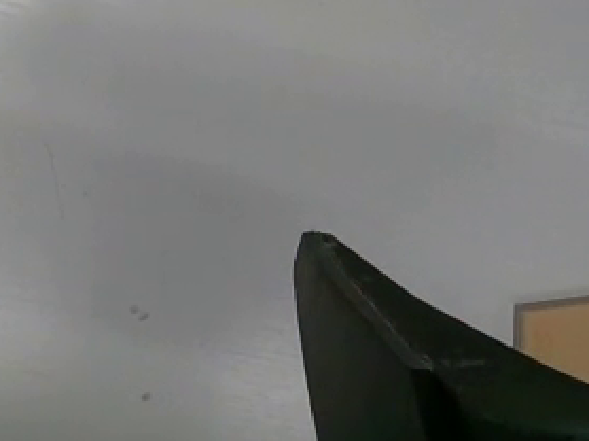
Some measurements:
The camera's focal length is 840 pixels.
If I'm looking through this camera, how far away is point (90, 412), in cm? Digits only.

37.2

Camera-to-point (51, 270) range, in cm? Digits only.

35.1

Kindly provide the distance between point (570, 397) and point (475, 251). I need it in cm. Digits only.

33.0

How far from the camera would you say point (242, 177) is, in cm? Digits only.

36.4

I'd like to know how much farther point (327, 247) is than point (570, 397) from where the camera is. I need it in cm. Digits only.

5.6

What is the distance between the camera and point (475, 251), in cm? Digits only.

40.5

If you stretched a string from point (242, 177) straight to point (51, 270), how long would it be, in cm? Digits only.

9.2

